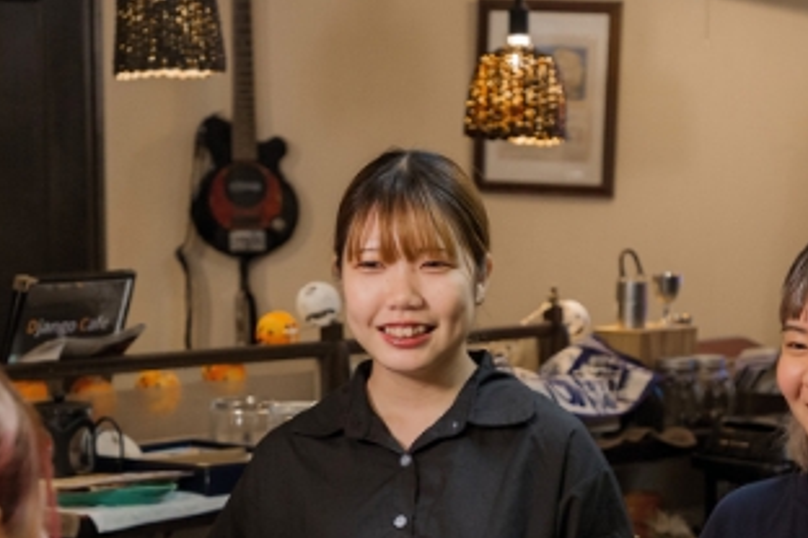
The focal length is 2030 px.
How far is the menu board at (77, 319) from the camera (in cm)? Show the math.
Opposite edges: (11, 318), (128, 313)
Actual span ~ 22.8 cm
Span in pixels = sqrt((128 - 11)**2 + (318 - 313)**2) = 117 px
Distance from the camera = focal length * actual span / span in pixels = 2030 * 22.8 / 117 = 395.6 cm
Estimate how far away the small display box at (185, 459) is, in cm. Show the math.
Opposite edges: (98, 453), (241, 477)
Actual span ~ 28.8 cm
Span in pixels = sqrt((241 - 98)**2 + (477 - 453)**2) = 145 px
Distance from the camera = focal length * actual span / span in pixels = 2030 * 28.8 / 145 = 403.2 cm
